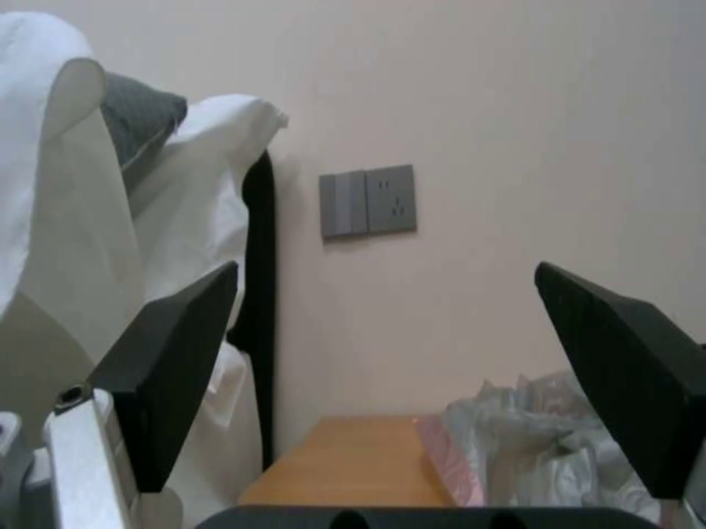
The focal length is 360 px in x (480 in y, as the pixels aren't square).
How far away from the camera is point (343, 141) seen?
666 millimetres

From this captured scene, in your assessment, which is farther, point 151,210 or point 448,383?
point 448,383

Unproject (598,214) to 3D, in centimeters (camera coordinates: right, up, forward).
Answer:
(39.2, 5.9, 57.7)

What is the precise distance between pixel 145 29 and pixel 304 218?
0.480m

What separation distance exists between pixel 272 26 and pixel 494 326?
595 mm

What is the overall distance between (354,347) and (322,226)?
17.2 centimetres

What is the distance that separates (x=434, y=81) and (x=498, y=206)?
203 mm

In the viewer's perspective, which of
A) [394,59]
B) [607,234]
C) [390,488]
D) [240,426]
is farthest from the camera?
[394,59]

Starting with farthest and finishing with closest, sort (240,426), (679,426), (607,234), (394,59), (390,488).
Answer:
(394,59)
(607,234)
(240,426)
(390,488)
(679,426)

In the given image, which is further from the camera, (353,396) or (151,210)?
(353,396)

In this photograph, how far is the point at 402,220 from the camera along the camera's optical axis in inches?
24.91

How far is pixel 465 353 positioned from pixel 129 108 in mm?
537

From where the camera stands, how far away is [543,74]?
61.5 cm

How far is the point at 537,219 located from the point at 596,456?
419mm

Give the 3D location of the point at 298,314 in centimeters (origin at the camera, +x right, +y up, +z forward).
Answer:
(-9.9, -6.7, 64.7)

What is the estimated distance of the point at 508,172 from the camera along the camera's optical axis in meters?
0.610

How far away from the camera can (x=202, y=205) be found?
0.521 meters

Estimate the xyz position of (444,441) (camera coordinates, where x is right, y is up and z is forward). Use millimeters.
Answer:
(72, -107, 289)

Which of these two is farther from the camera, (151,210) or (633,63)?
(633,63)

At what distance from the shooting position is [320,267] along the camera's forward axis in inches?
25.56

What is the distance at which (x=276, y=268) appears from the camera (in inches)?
26.09

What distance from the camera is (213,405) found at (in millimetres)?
392

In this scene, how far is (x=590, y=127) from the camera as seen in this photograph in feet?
1.944
